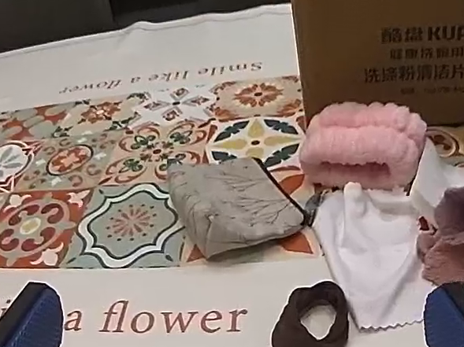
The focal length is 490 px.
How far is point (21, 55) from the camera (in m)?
0.816
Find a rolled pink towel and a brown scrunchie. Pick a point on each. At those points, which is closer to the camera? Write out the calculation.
Rolled pink towel: pixel (363, 146), depth ≈ 32.9 cm
Brown scrunchie: pixel (312, 321), depth ≈ 26.0 cm
Comparison: 26.0 < 32.9
Answer: brown scrunchie
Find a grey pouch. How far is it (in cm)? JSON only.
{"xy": [233, 206], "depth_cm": 33.4}
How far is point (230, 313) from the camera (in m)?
0.274
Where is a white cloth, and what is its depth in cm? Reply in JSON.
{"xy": [373, 257], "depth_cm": 28.7}
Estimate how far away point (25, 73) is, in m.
0.718
